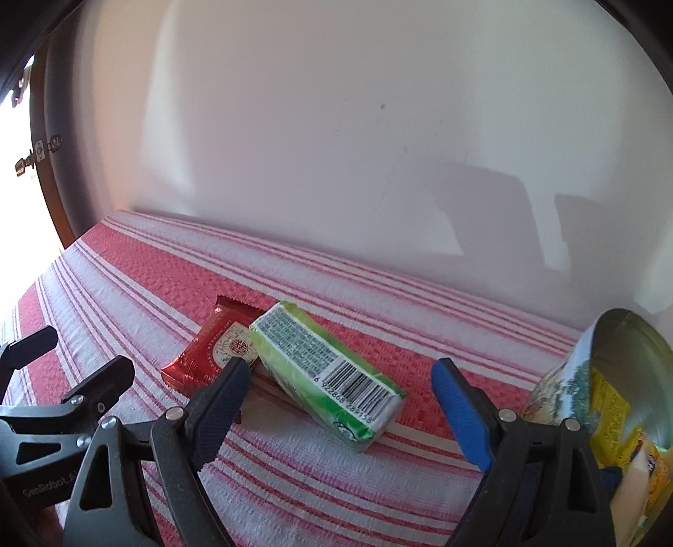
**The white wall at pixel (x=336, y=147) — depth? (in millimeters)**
205 mm

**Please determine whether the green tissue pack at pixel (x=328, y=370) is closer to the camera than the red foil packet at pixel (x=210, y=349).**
yes

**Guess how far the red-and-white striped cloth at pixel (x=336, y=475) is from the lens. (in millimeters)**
121 mm

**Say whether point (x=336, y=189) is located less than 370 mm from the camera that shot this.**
yes

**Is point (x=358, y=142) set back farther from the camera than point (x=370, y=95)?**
yes

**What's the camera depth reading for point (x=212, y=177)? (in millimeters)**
273 mm

